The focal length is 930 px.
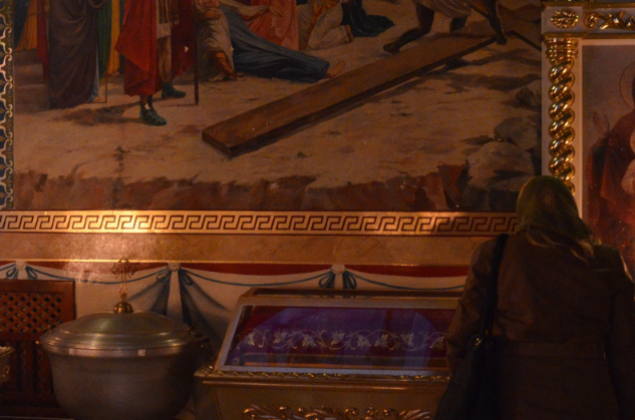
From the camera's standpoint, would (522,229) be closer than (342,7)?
Yes

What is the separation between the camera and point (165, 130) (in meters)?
5.25

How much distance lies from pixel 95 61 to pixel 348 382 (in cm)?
243

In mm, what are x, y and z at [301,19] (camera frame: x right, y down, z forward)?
(-93, -1066, 5205)

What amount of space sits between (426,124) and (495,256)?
2.03m

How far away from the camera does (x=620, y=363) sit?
324cm

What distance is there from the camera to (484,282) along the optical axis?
324cm

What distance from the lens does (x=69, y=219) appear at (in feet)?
17.3

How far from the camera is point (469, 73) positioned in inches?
203

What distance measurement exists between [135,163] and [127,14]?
2.86 ft

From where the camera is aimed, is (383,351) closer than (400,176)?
Yes

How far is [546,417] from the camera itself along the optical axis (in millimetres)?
3129

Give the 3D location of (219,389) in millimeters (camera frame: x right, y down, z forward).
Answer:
(-454, 825, 4266)

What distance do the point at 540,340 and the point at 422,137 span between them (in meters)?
2.19

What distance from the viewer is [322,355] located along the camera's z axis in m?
4.34

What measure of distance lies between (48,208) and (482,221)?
2.45 meters

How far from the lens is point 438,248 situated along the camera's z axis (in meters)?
5.16

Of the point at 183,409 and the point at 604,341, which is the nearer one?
the point at 604,341

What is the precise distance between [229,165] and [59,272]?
1.17 metres

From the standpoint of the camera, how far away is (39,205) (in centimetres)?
530

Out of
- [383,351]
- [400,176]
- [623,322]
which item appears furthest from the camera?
[400,176]

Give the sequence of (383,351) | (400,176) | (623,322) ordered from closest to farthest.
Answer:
(623,322) → (383,351) → (400,176)

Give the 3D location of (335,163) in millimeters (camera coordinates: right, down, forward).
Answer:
(94, -256, 5193)
